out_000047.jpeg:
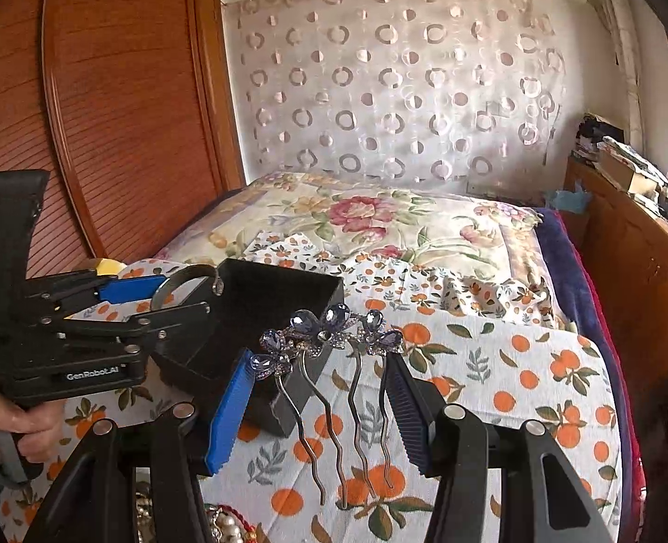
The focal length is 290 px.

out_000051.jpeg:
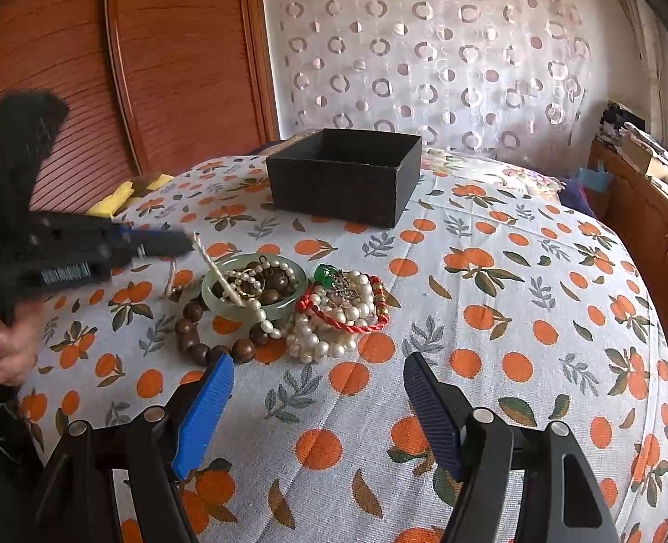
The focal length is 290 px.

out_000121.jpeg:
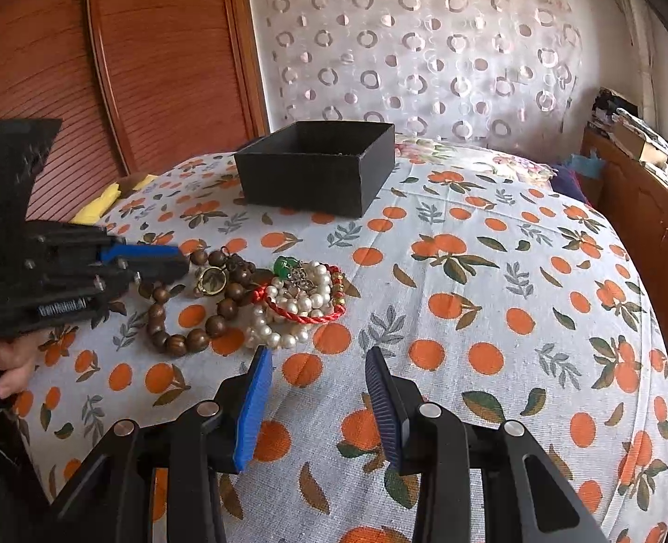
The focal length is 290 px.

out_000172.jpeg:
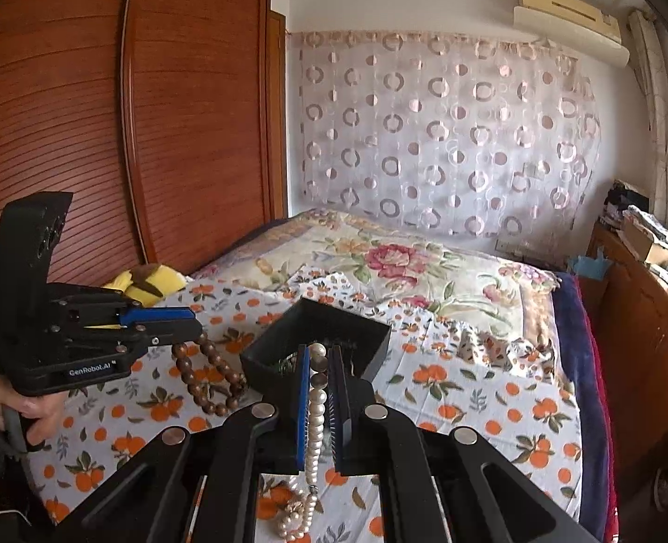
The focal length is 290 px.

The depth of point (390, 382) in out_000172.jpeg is thirty-two centimetres.
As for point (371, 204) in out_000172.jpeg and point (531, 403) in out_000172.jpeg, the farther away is point (371, 204) in out_000172.jpeg.
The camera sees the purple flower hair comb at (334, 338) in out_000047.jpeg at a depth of eleven centimetres.
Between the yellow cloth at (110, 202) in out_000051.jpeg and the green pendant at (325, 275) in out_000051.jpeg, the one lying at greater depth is the yellow cloth.
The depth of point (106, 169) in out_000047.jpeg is sixty-eight centimetres.
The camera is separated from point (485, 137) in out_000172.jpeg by one hundred fifty-nine centimetres.
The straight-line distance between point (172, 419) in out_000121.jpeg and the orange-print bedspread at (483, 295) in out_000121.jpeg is twenty centimetres.
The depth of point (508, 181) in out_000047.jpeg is one hundred sixty-five centimetres.
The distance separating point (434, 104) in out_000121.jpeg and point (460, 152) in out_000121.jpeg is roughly eighty-nine centimetres.
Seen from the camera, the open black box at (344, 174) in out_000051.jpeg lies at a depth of twenty-three centimetres.
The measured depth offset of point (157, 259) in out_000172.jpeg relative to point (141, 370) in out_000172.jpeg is fifty-nine centimetres.
